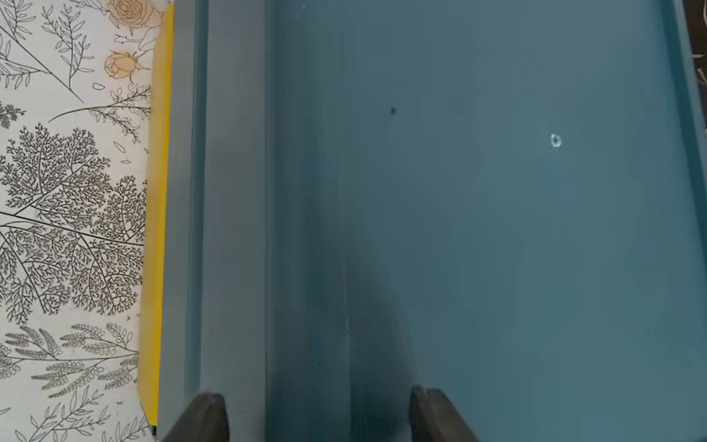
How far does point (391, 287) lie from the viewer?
11.2 cm

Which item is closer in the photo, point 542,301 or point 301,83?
point 301,83

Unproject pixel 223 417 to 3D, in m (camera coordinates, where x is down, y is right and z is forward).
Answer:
(0.036, -0.027, 0.094)

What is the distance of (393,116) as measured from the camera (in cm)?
11.7

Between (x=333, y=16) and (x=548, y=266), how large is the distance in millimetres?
96

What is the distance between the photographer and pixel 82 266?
257mm

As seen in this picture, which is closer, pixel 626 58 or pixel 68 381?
pixel 626 58

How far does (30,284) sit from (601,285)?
0.903 ft

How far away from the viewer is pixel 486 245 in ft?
0.428

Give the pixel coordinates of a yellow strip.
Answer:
[159,204]

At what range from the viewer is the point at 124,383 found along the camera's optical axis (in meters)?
0.269

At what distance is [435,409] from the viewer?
0.091 m

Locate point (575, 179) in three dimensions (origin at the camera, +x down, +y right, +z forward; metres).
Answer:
(-0.014, 0.072, 0.155)

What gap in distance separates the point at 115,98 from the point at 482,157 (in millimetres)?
241

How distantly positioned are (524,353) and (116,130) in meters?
0.254

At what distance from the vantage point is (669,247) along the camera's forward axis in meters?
0.178

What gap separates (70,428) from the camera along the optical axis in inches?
9.96

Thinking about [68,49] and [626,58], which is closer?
[626,58]
